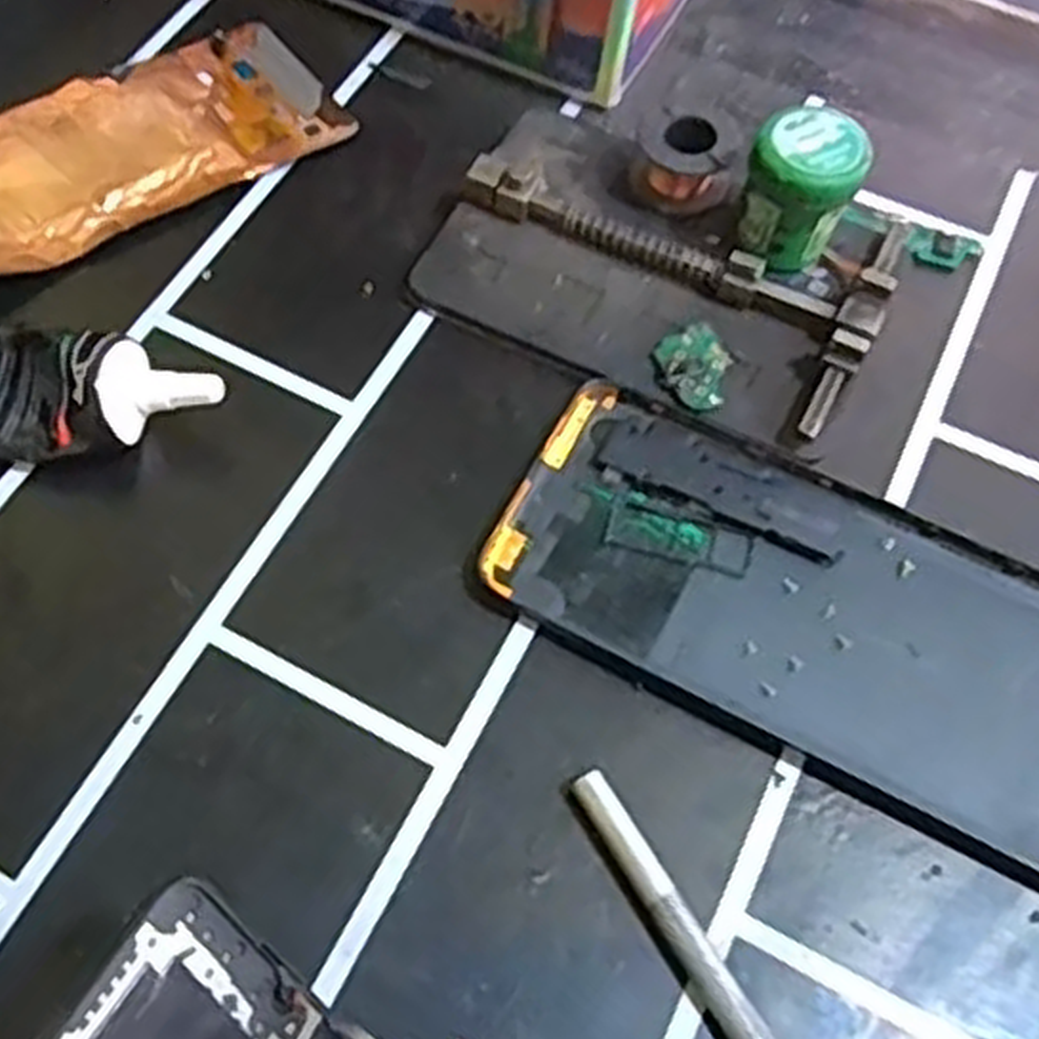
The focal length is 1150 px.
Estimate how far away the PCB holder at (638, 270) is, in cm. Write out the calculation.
Edges: (452, 207), (873, 346)
Real size ≈ 13.1 cm
Apparent size = √((873 − 452)² + (346 − 207)²) = 443 px
Distance = focal length × real size ÷ apparent size = 1150 × 13.1 ÷ 443 = 34.0 cm
